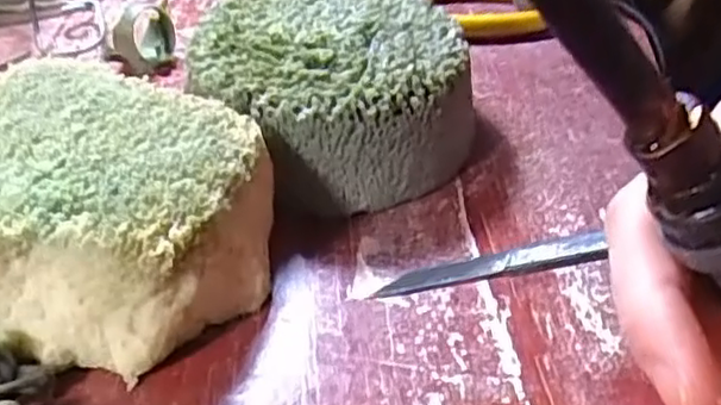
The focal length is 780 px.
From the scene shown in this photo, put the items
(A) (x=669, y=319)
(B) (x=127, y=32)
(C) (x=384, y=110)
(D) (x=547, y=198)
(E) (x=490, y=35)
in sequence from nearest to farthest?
(A) (x=669, y=319) < (C) (x=384, y=110) < (D) (x=547, y=198) < (B) (x=127, y=32) < (E) (x=490, y=35)

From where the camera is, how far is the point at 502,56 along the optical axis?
1.194 feet

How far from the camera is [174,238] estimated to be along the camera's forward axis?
0.699ft

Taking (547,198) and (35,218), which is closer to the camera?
(35,218)

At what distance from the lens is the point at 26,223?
21.1 centimetres

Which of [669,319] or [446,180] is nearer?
[669,319]

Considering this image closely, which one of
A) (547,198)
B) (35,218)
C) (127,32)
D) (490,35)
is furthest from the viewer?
(490,35)

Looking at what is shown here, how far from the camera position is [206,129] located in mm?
244

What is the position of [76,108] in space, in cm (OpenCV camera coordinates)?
(-9.1, -3.0, 25.0)

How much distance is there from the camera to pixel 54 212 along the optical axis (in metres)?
0.21

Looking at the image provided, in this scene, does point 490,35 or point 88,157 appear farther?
point 490,35

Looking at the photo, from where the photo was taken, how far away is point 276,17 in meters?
0.29

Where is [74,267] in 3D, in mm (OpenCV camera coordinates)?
(-78, 18, 211)

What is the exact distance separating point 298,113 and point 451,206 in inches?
2.63

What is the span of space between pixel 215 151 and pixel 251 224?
25 mm

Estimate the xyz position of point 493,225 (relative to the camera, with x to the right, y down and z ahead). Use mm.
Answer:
(46, 8, 273)

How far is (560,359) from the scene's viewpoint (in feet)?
0.75

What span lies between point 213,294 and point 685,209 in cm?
14.0

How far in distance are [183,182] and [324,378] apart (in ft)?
0.23

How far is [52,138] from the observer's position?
24.0 centimetres

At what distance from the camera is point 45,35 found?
1.199 ft

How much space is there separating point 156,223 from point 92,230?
17 millimetres
